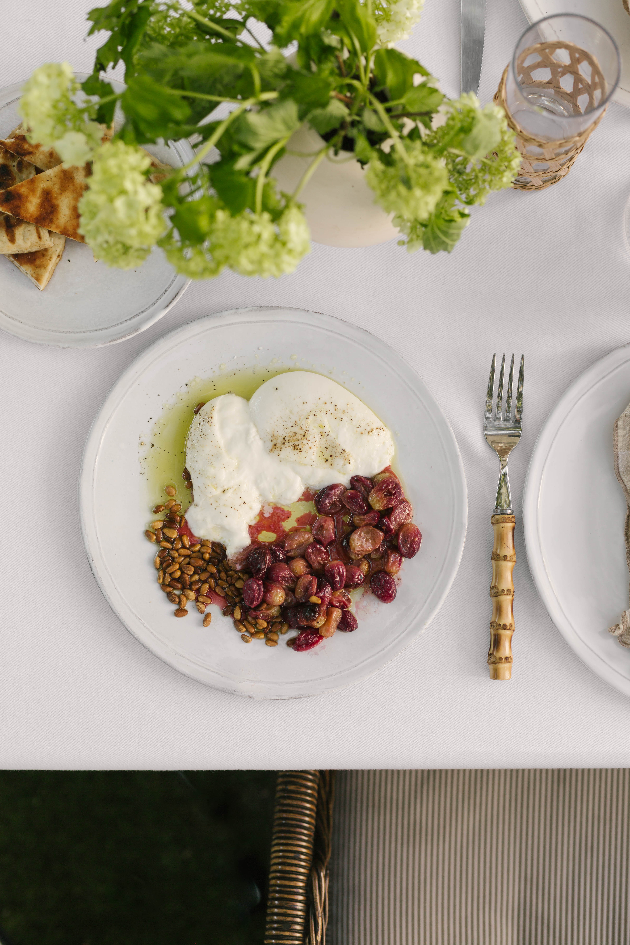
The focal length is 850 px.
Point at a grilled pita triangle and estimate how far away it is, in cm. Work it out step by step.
Location: (41, 262)
Endpoints: (25, 274), (64, 242)
Size in pixels = √((64 - 25)² + (274 - 242)²) = 50 px
Actual size ≈ 3.2 cm
Depth = focal length × actual size / size in pixels = 850 × 3.2 / 50 = 54.4 cm
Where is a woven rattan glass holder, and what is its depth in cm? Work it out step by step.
Location: (556, 94)
Endpoints: (532, 188), (577, 16)
Size in pixels = √((577 - 532)² + (188 - 16)²) = 178 px
Actual size ≈ 10.6 cm
Depth = focal length × actual size / size in pixels = 850 × 10.6 / 178 = 50.6 cm
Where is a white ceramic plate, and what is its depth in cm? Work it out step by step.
Location: (130, 498)
Endpoints: (85, 458), (462, 540)
Size in pixels = √((462 - 85)² + (540 - 458)²) = 386 px
Actual size ≈ 25.5 cm
Depth = focal length × actual size / size in pixels = 850 × 25.5 / 386 = 56.2 cm
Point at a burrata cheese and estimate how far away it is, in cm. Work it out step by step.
Location: (277, 452)
Endpoints: (194, 489), (367, 408)
Size in pixels = √((367 - 194)² + (489 - 408)²) = 191 px
Actual size ≈ 12.8 cm
Depth = focal length × actual size / size in pixels = 850 × 12.8 / 191 = 57.0 cm
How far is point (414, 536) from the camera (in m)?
0.56
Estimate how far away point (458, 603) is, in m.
0.57
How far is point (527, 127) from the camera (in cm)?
50.6
